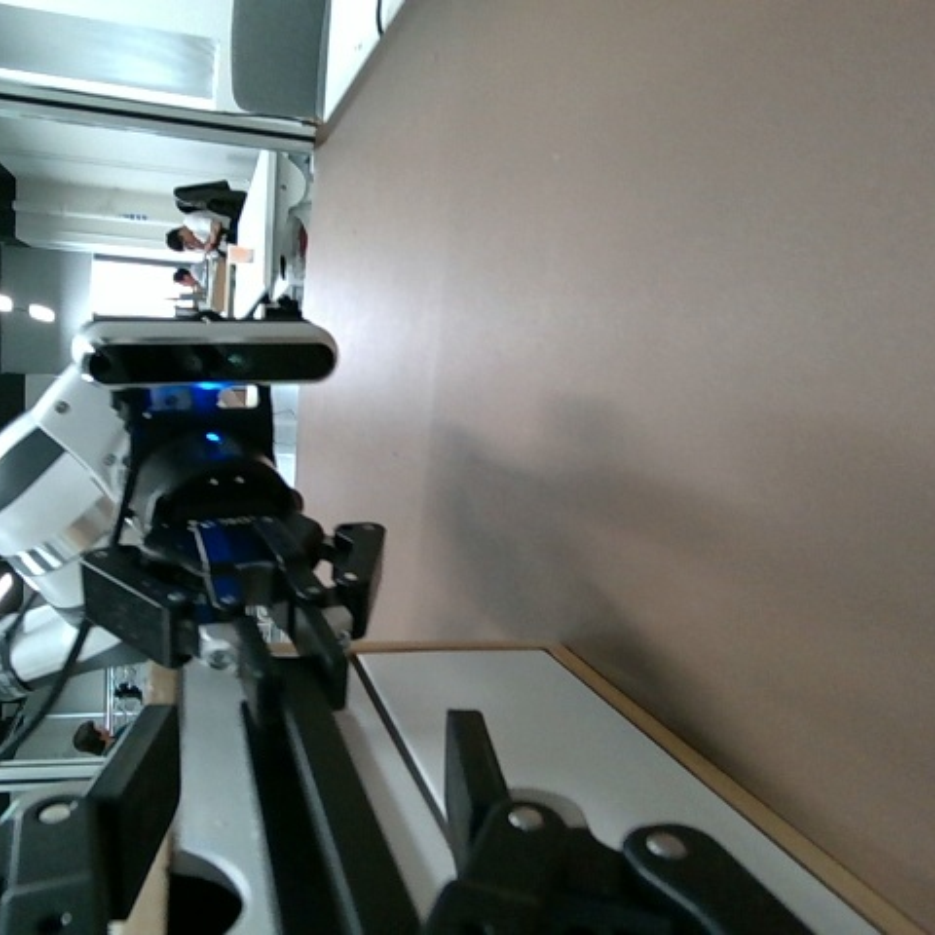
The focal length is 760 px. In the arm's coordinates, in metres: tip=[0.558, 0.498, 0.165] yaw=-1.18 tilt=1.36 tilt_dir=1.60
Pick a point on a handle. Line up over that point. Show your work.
Handle: at (320, 799)
Where the gripper would land: (918, 716)
Error right in the image: about -0.017 m
Error up in the image: about -0.015 m
Image right, in the arm's axes = (cos(yaw), sin(yaw)) = (cos(-1.18), sin(-1.18)) = (0.381, -0.925)
Image up, in the arm's axes = (-sin(yaw), cos(yaw)) = (0.925, 0.381)
Move = error right * image right + error up * image up = -0.017 * (0.381, -0.925) + (-0.015) * (0.925, 0.381) = (-0.020, 0.010) m
Goal = tip + move = (0.558, 0.498) + (-0.020, 0.010) = (0.538, 0.508) m
Length of the move = sqrt((-0.020)^2 + 0.010^2) = 0.022 m
Lined up before the move (within 0.02 m)? 0.022 >= 0.02, so no
